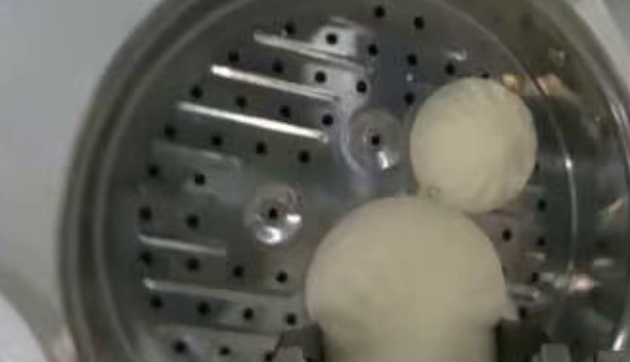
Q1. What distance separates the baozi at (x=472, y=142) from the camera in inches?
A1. 13.0

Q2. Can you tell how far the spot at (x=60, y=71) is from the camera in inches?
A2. 19.2

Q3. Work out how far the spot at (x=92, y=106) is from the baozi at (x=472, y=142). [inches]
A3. 7.3

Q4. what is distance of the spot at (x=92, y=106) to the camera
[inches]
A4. 10.9

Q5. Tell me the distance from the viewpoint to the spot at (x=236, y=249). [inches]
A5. 14.1

